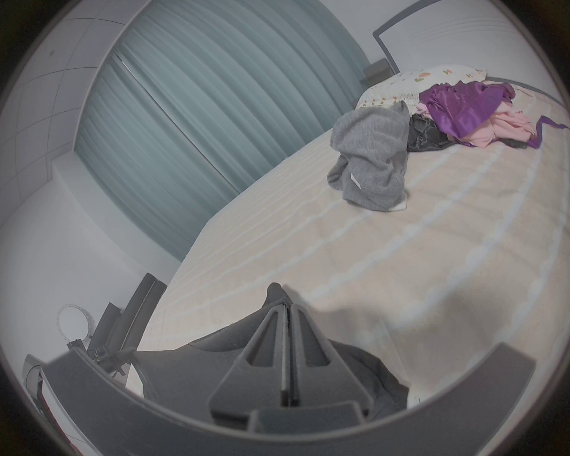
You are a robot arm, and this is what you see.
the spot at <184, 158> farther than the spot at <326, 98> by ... 25 cm
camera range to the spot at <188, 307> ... 39 cm
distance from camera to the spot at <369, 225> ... 21 cm
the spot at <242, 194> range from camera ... 113 cm
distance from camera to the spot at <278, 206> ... 47 cm
